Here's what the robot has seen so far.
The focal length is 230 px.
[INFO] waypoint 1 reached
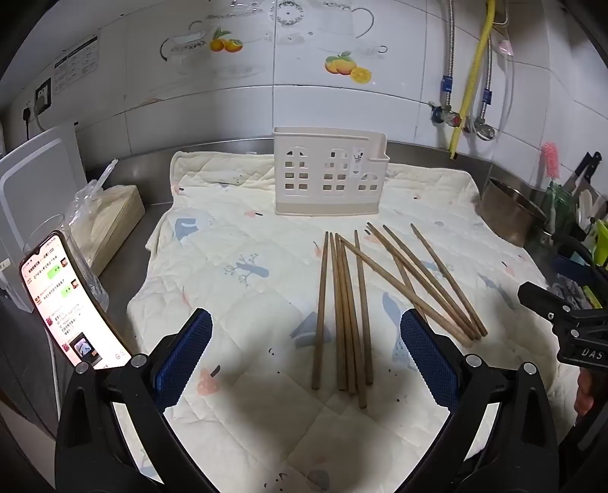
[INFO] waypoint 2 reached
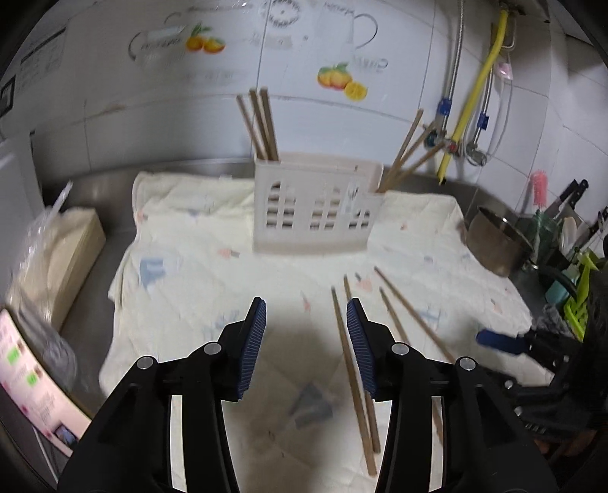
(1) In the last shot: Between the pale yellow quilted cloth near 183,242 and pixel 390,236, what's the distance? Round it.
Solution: 38 cm.
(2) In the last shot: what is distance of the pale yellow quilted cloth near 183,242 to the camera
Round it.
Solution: 33 cm.
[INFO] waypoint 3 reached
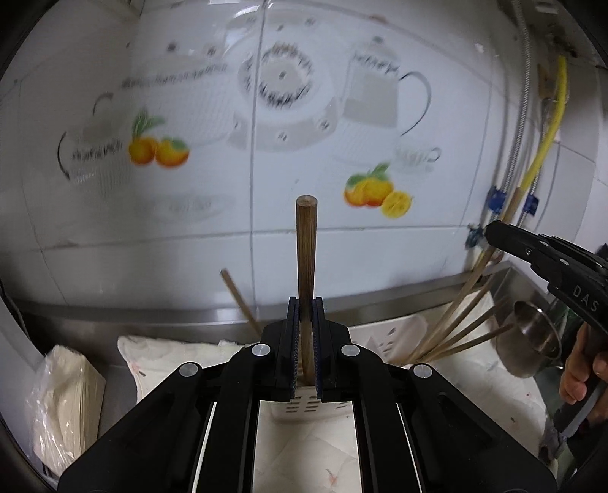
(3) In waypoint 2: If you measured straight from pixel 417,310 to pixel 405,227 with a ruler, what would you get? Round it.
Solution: 24 cm.
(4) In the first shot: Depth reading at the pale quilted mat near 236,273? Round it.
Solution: 29 cm.
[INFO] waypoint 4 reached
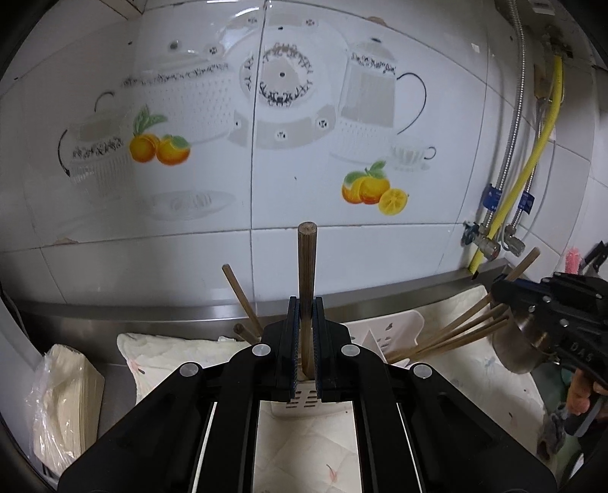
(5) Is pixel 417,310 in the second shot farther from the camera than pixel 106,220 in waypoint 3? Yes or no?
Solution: Yes.
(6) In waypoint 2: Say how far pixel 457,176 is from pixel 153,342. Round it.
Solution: 74 cm.
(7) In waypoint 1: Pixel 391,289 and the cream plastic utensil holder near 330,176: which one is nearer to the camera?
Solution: Pixel 391,289.
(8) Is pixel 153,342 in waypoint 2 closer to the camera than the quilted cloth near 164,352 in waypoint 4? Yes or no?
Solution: Yes.
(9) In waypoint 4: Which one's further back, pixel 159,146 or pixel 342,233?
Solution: Pixel 342,233.
